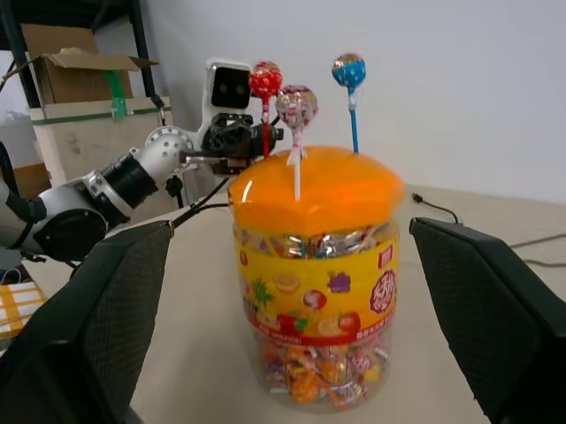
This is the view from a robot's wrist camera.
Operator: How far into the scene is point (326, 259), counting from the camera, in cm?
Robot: 22.3 cm or so.
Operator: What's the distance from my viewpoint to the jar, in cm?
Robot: 23.3 cm or so.
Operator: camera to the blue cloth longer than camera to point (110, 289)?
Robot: I don't see the blue cloth anywhere in the frame.
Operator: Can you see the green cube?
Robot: No
